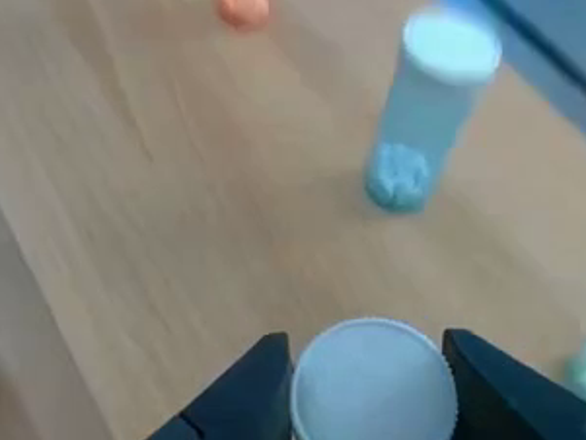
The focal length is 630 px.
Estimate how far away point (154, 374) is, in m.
0.17
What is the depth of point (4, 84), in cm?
21.6
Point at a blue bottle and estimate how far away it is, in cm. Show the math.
Pixel: (427, 104)
Endpoints: (387, 99), (466, 120)
Apparent size = sqrt((466 - 387)**2 + (120 - 99)**2) = 82 px
Real size ~ 2.3 cm
Depth = focal length * real size / apparent size = 630 * 2.3 / 82 = 17.7 cm
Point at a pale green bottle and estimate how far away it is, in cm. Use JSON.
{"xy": [372, 411], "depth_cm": 9.3}
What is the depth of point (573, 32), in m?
1.94
